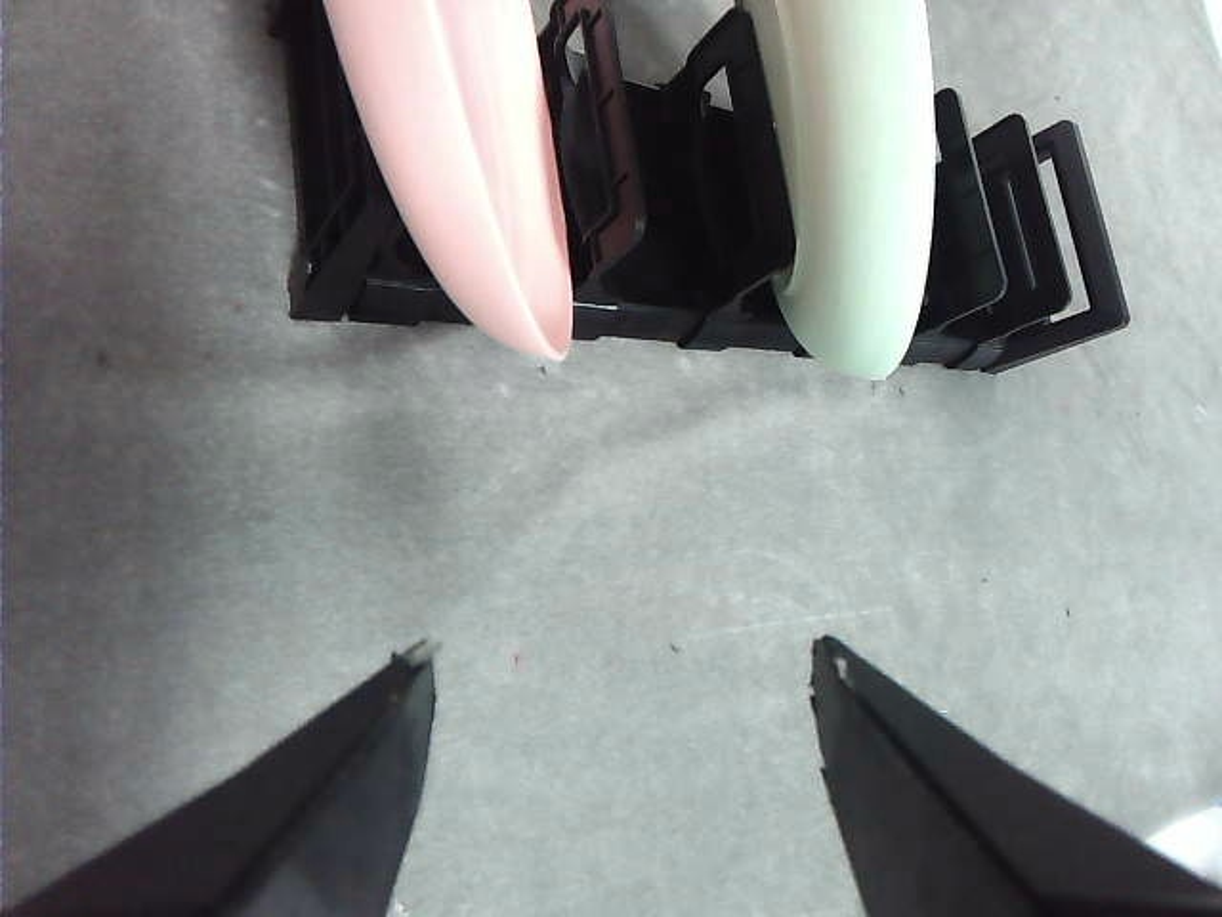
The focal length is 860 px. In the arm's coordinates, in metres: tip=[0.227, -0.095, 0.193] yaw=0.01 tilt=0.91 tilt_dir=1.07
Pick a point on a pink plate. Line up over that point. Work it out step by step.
Pink plate: at (457, 155)
Going straight down, the gripper lands at: (323, 753)
Error right in the picture ~ -0.023 m (as if seen from straight overhead; perspective puts the point's pixel right of the landing spot)
Error up in the picture ~ 0.105 m
Picture right, in the arm's axes = (cos(yaw), sin(yaw)) = (cos(0.01), sin(0.01)) = (1.000, 0.010)
Picture up, in the arm's axes = (-sin(yaw), cos(yaw)) = (-0.010, 1.000)
Move = error right * picture right + error up * picture up = -0.023 * (1.000, 0.010) + 0.105 * (-0.010, 1.000) = (-0.024, 0.105) m
Goal = tip + move = (0.227, -0.095) + (-0.024, 0.105) = (0.203, 0.010) m
Length of the move = sqrt((-0.024)**2 + 0.105**2) = 0.108 m
Lined up before moving (within 0.02 m)? 0.108 >= 0.02, so no
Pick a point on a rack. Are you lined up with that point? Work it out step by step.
Rack: at (661, 213)
Going straight down, the gripper lands at: (323, 753)
Error right in the picture ~ 0.103 m
Error up in the picture ~ 0.218 m
Picture right, in the arm's axes = (cos(yaw), sin(yaw)) = (cos(0.01), sin(0.01)) = (1.000, 0.010)
Picture up, in the arm's axes = (-sin(yaw), cos(yaw)) = (-0.010, 1.000)
Move = error right * picture right + error up * picture up = 0.103 * (1.000, 0.010) + 0.218 * (-0.010, 1.000) = (0.101, 0.219) m
Goal = tip + move = (0.227, -0.095) + (0.101, 0.219) = (0.328, 0.124) m
Length of the move = sqrt(0.101**2 + 0.219**2) = 0.241 m
Lined up (within 0.02 m)? 0.241 >= 0.02, so no
